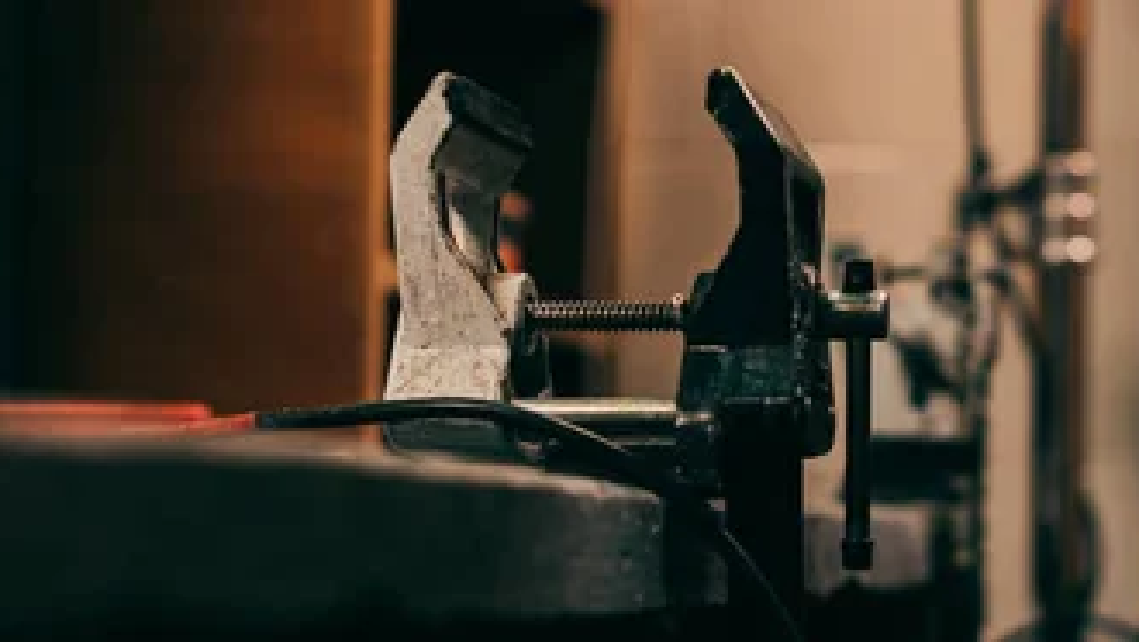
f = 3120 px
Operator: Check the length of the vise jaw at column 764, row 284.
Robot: Looks like 5.4 inches.
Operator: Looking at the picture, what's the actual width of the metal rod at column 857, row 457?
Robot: That'd be about 0.4 inches.
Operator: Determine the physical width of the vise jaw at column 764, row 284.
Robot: About 2.7 inches across.
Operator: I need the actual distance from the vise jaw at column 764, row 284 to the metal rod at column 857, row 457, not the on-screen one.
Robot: Roughly 3.4 inches.
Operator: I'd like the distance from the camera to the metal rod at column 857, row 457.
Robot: The camera is 45.5 inches from the metal rod at column 857, row 457.
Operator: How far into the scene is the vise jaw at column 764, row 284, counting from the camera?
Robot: Roughly 43.7 inches from the viewpoint.
